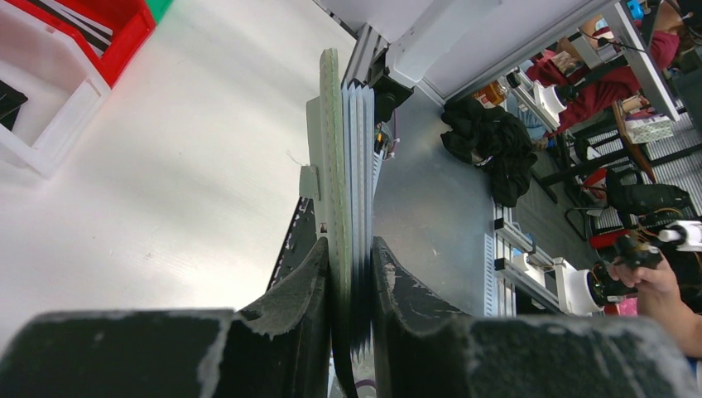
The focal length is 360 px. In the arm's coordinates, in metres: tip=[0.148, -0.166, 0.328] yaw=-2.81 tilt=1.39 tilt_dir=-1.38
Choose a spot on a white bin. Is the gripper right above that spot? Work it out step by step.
White bin: at (47, 70)
Where the gripper would land: (175, 326)
Error right in the image ≈ -0.182 m
Error up in the image ≈ 0.243 m
Image right, in the arm's axes = (cos(yaw), sin(yaw)) = (cos(-2.81), sin(-2.81)) = (-0.946, -0.326)
Image up, in the arm's axes = (-sin(yaw), cos(yaw)) = (0.326, -0.946)
Move = error right × image right + error up × image up = -0.182 × (-0.946, -0.326) + 0.243 × (0.326, -0.946) = (0.251, -0.171) m
Goal = tip + move = (0.148, -0.166) + (0.251, -0.171) = (0.399, -0.337) m
Distance to move = √(0.251² + (-0.171)²) = 0.304 m
Lined up (within 0.02 m)? 0.304 ≥ 0.02, so no
